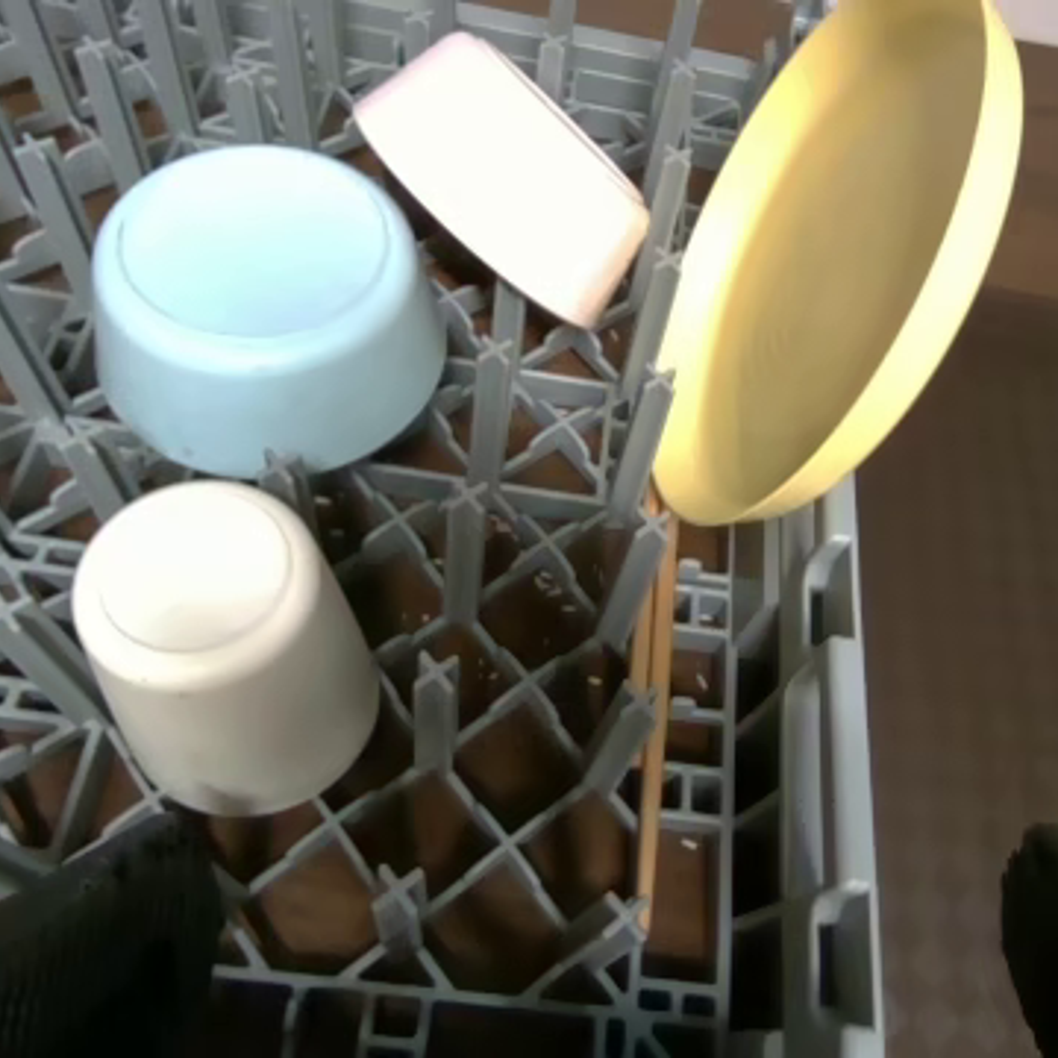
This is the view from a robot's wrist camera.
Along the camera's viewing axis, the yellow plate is 324 millimeters out.
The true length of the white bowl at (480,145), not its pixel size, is 102 millimeters.
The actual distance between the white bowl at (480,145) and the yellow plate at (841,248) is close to 126 millimeters.
